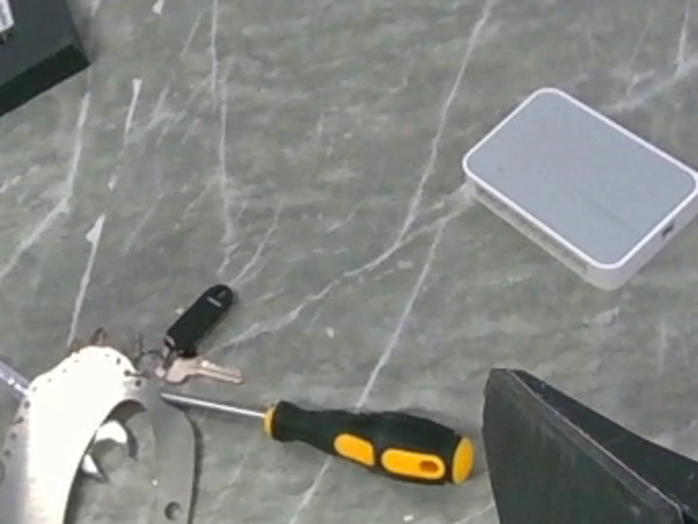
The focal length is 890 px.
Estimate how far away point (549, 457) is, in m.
0.11
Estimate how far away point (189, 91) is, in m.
0.60
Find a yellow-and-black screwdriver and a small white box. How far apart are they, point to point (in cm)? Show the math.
Yellow-and-black screwdriver: pixel (394, 443), depth ≈ 40.7 cm
Small white box: pixel (574, 179), depth ≈ 44.6 cm
Gap in the image plane ≈ 15.8 cm
Depth gap = 44.6 - 40.7 = 3.9 cm
Total distance = √(gap in the image plane² + depth gap²) = √(15.8² + 3.9²) = 16.3 cm
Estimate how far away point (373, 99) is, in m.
0.54
